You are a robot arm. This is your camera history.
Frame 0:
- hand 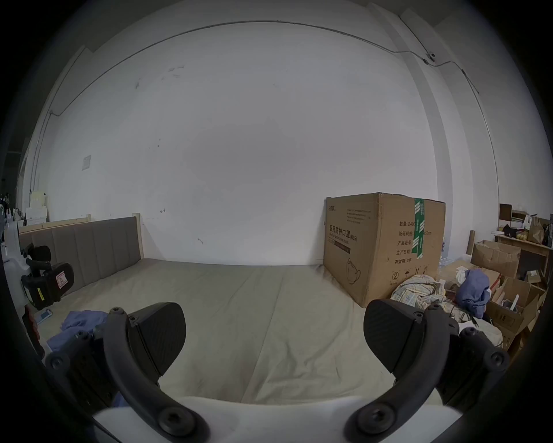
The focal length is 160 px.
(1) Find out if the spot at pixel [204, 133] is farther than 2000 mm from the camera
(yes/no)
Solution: no
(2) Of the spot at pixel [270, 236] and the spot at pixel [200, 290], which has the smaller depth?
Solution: I'd say the spot at pixel [200, 290].
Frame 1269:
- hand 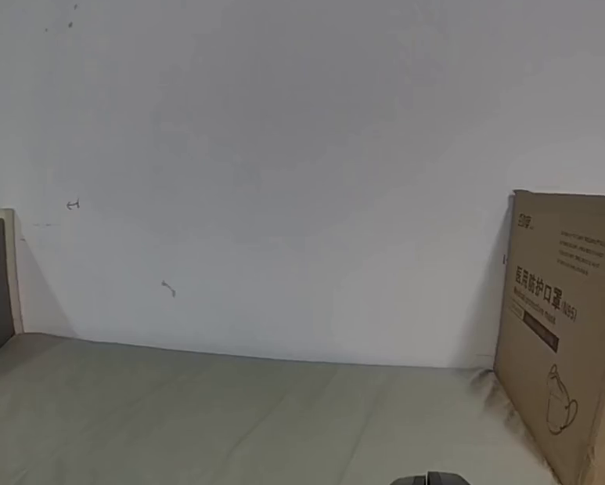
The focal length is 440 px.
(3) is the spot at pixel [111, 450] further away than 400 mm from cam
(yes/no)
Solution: yes
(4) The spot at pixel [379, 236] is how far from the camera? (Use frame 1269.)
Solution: It's 1142 mm away.
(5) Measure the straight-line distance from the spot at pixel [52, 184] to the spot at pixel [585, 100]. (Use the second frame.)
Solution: The distance is about 1566 mm.
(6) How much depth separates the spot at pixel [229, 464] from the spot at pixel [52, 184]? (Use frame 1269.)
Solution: 585 mm, approximately.
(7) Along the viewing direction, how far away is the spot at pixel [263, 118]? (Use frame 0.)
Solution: 1073 mm, roughly.
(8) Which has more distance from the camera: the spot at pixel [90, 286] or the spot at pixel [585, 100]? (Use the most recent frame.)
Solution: The spot at pixel [90, 286] is the more distant one.
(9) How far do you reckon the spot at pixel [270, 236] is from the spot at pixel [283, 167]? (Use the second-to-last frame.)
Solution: My estimate is 495 mm.
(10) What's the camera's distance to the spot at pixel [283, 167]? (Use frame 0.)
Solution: It's roughly 1121 mm from the lens.
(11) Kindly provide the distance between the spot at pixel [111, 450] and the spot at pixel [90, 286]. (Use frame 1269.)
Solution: About 689 mm, straight-line.
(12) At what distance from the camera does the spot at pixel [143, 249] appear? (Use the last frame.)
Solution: It's about 1253 mm away.
